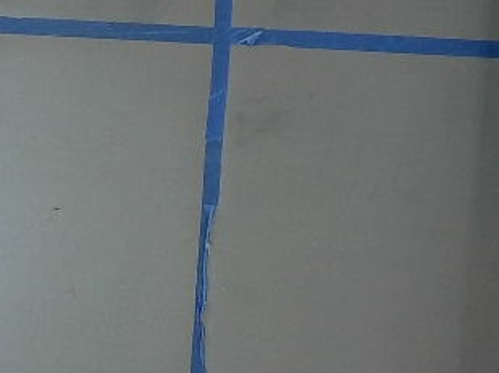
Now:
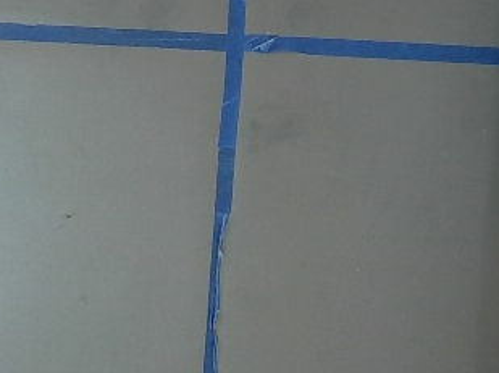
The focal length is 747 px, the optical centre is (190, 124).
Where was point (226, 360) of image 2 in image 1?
[214, 352]
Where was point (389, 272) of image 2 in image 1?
[375, 263]
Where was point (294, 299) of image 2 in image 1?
[281, 291]
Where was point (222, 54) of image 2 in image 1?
[208, 46]
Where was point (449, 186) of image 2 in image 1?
[434, 178]
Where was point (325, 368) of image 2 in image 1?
[312, 359]
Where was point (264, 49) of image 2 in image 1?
[250, 42]
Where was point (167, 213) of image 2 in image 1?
[154, 206]
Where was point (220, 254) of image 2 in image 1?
[207, 246]
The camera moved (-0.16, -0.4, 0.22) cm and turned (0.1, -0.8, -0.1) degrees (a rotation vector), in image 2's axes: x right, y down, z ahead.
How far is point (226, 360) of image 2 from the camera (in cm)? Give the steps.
Same point in image 1: (214, 352)
Lens distortion: small
Corrected for the turn = (214, 352) rotated by (-0.1, 0.8, 0.1) degrees = (224, 354)
Disparity in y = 354 − 360 = -6 px, too small to triangulate
Depth ≈ 46.4 cm
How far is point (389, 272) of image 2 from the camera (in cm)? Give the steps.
Same point in image 1: (375, 263)
Lens distortion: small
Corrected for the turn = (375, 263) rotated by (-0.1, 0.8, 0.1) degrees = (386, 265)
Disparity in y = 265 − 272 = -7 px, too small to triangulate
Depth ≈ 45.2 cm
